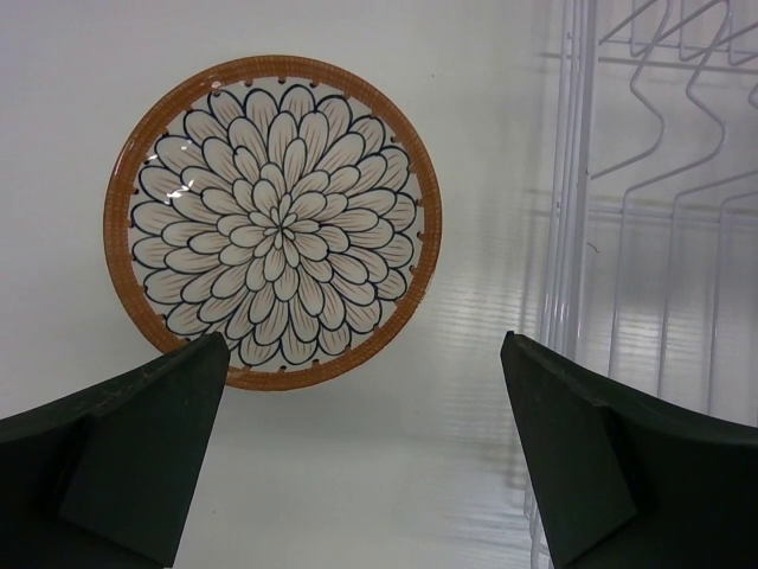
[INFO] remaining stroke from the fingertips to the flat plate @ 272,222: 5.8 in
[INFO] the flat plate @ 272,222 sideways correction: left: 2.5 in
